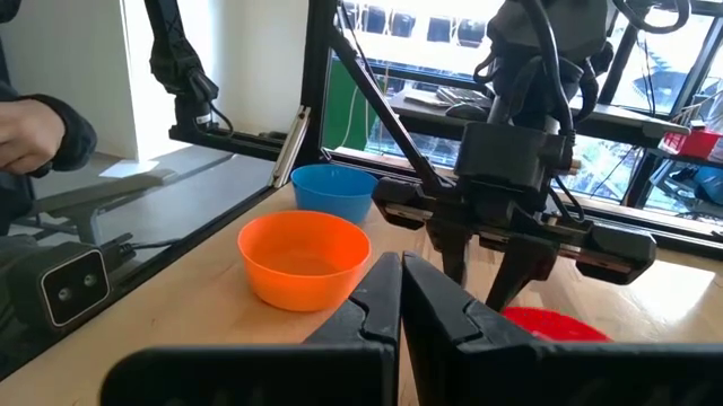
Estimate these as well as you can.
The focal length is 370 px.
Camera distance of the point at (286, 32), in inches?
128.2
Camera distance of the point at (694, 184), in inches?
98.5
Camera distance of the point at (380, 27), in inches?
130.1
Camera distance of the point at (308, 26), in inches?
22.2
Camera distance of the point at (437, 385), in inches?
2.7
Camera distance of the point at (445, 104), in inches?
46.0
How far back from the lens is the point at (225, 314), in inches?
11.6
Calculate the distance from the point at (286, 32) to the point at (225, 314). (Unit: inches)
135.3
